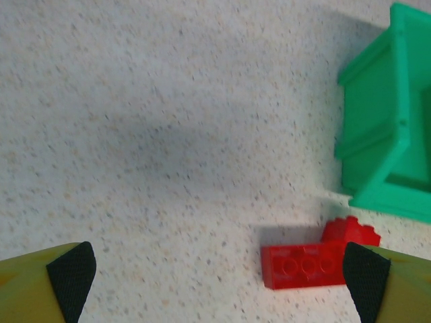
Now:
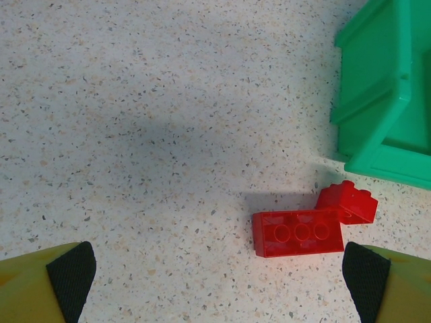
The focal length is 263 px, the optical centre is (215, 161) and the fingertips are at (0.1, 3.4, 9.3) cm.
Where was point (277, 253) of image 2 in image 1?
[284, 285]
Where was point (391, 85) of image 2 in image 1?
[391, 129]
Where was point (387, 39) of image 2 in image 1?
[387, 85]
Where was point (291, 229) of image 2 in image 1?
[298, 262]
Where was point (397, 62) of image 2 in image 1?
[396, 108]
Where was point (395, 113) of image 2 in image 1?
[396, 155]
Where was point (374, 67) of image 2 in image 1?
[375, 109]
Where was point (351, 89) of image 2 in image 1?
[354, 127]
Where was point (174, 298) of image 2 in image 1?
out of view
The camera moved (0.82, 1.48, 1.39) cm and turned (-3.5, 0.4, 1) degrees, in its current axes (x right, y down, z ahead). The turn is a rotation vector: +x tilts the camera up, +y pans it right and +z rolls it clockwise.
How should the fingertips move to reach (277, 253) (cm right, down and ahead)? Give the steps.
Match in image 1: (284, 285)
Lens distortion: small, but the parallax is too slight for a reliable depth
Depth ≈ 18.6 cm
Right of the camera = (x - centre x) * depth / focal length = (277 - 215) * 18.6 / 263 = 4.4 cm
Down from the camera = (y - centre y) * depth / focal length = (253 - 161) * 18.6 / 263 = 6.5 cm
Offset = (right, down, depth) - fingertips = (4.4, 6.5, 18.6) - (0.1, 3.4, 9.3) = (4.3, 3.1, 9.3) cm
Between the fingers? no
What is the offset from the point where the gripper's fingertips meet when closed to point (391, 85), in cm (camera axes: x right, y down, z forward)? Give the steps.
Match in image 1: (391, 129)
Lens distortion: small
Without the rotation = (391, 129) rotated by (3.5, -0.4, -1) degrees = (389, 110)
Shift in y = 110 - 85 = 25 px
Pixels from centre = 110 - 161 = -51 px
Depth = (focal length * move down - pixels from centre * move ahead) / shift = (263 * 1.48 - (-51) * 1.39) / 25 = (389.24 - (-70.89)) / 25 = 460.13 / 25 = 18.4 cm
Right of the camera ≈ 12.5 cm
Down from the camera ≈ -5.4 cm
Offset = (right, down, depth) - fingertips = (12.5, -5.4, 18.4) - (0.1, 3.4, 9.3) = (12.4, -8.8, 9.1) cm
Between the fingers? no
